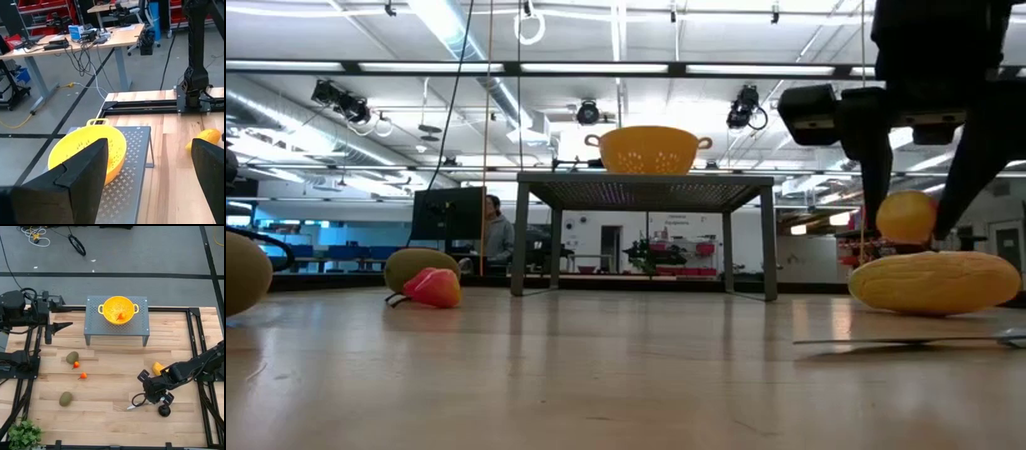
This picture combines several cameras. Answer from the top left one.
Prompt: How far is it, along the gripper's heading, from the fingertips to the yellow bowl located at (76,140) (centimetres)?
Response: Approx. 29.9 centimetres.

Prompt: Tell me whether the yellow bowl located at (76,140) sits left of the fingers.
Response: Yes.

